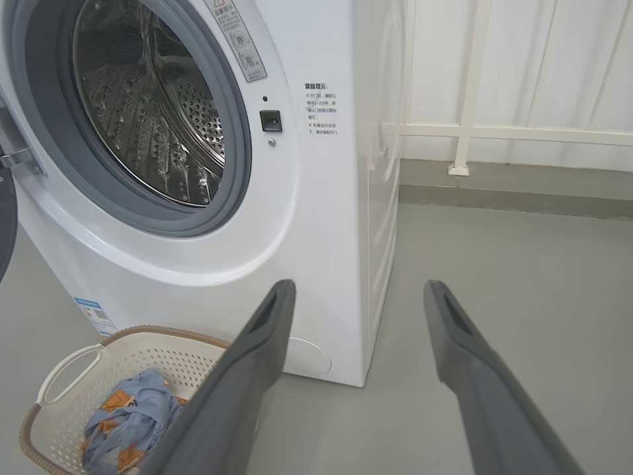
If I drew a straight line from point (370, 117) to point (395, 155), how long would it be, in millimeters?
I'd say 278 mm.
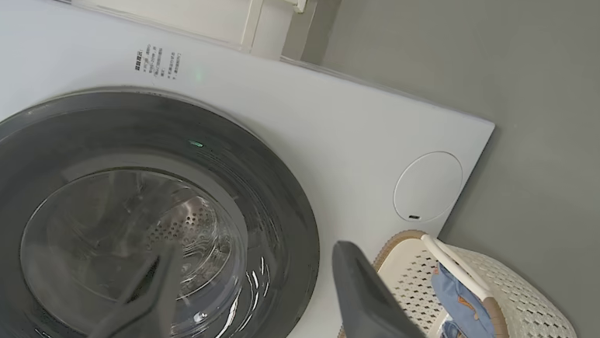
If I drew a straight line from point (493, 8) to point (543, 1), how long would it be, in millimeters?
I'd say 88 mm.
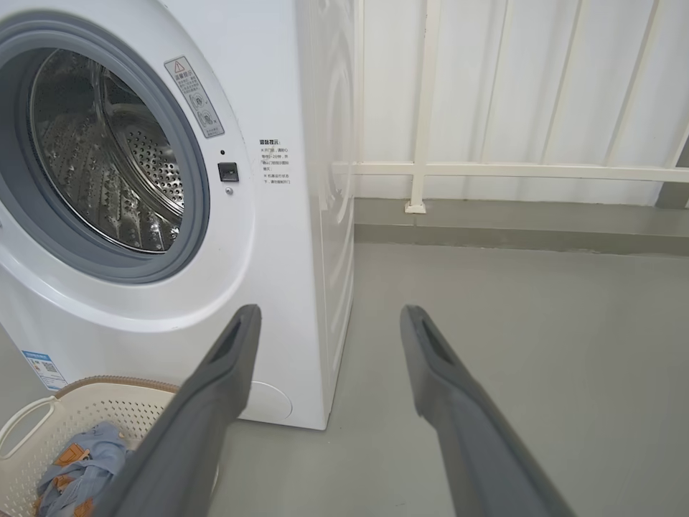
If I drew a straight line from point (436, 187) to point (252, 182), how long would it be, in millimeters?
I'd say 1054 mm.
